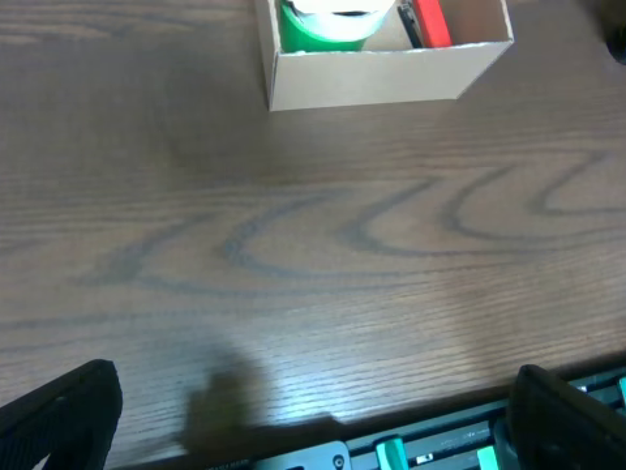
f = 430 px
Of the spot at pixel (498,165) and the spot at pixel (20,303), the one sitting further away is the spot at pixel (498,165).
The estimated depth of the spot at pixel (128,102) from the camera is 38.0 cm.
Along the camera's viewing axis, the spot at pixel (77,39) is 38.2 cm out.
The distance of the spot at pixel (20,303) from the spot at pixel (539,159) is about 49.5 cm.
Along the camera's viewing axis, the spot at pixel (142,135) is 37.7 cm out.
